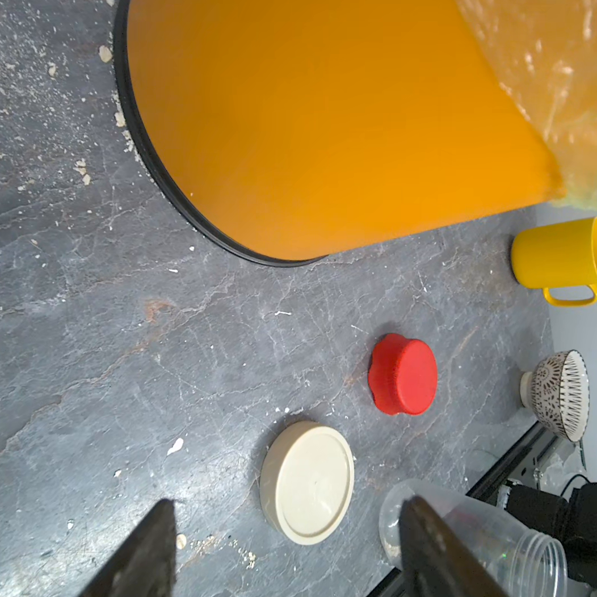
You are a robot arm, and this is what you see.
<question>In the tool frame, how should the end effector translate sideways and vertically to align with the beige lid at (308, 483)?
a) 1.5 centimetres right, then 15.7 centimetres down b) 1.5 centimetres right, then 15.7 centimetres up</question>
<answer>a</answer>
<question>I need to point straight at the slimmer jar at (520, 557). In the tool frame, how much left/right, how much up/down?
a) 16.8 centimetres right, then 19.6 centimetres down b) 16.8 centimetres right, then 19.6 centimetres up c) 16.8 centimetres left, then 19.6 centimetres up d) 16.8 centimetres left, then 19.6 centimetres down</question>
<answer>a</answer>
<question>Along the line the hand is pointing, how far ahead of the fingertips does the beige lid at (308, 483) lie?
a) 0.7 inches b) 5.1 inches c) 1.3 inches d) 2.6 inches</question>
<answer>b</answer>
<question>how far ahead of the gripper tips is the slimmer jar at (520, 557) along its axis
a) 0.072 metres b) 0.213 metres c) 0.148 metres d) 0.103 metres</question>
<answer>d</answer>
